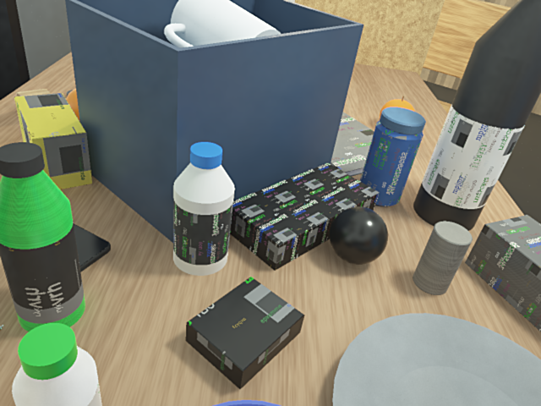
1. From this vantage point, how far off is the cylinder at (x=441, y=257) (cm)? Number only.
46.4
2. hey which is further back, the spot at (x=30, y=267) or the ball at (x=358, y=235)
ball at (x=358, y=235)
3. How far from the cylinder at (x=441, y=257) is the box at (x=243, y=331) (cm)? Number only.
22.5
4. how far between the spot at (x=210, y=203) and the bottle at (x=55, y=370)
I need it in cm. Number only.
20.4
